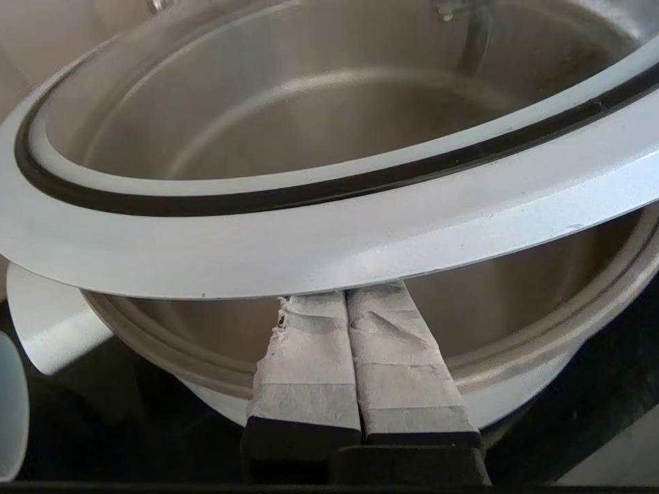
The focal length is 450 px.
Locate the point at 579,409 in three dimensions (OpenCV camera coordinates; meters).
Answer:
(0.145, 0.095, 0.266)

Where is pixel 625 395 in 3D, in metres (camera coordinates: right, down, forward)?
(0.172, 0.087, 0.269)

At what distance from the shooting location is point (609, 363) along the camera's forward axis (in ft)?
0.924

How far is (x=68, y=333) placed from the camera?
214 millimetres

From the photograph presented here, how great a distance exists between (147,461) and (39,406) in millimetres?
91

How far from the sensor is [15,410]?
0.704 feet

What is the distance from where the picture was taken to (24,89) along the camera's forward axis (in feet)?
1.143

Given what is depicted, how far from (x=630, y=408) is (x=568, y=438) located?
1.65 inches

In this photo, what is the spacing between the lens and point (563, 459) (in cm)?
25.0

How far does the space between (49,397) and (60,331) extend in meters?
0.110

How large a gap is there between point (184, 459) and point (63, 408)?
3.75 inches

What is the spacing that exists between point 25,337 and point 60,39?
10.17 inches

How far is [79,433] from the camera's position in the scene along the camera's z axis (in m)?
0.272

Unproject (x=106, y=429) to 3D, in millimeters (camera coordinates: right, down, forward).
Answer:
(-142, 116, 272)

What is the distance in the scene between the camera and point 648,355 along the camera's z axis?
282mm

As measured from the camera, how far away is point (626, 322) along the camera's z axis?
11.59 inches

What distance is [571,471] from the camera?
0.247 meters

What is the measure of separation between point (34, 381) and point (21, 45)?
0.255 m
